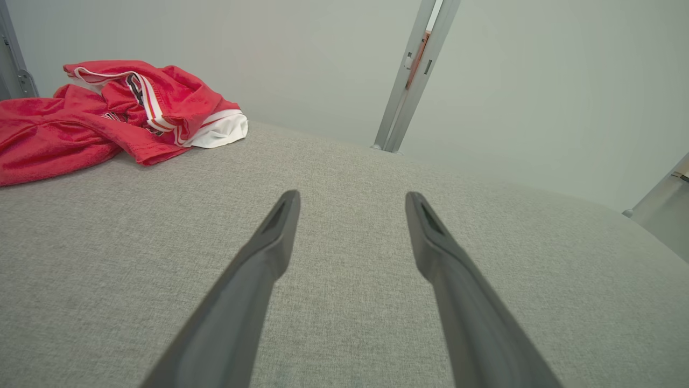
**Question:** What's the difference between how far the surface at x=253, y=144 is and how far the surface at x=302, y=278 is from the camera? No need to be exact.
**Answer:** 6 in

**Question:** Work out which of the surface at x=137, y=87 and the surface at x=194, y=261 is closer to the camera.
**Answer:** The surface at x=194, y=261

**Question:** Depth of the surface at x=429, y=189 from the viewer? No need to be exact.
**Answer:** 15 in

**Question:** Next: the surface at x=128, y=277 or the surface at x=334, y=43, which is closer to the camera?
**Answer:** The surface at x=128, y=277

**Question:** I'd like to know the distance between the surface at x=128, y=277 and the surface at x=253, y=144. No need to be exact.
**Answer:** 9 in

